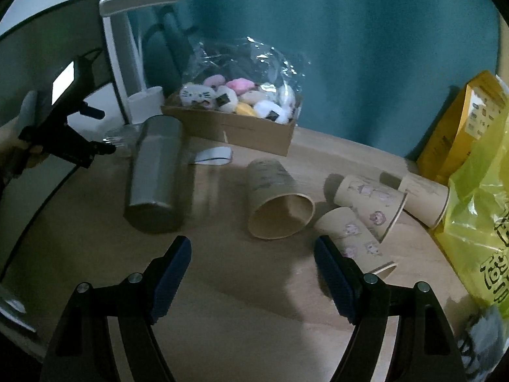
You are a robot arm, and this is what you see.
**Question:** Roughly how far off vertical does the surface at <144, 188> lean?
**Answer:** 80 degrees

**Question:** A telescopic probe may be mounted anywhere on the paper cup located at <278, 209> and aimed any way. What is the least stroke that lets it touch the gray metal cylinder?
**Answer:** 3 inches

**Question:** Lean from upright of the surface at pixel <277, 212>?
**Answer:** 76 degrees

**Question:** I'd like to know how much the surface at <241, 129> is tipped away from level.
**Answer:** 85 degrees

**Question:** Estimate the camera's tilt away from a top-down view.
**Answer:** 42 degrees

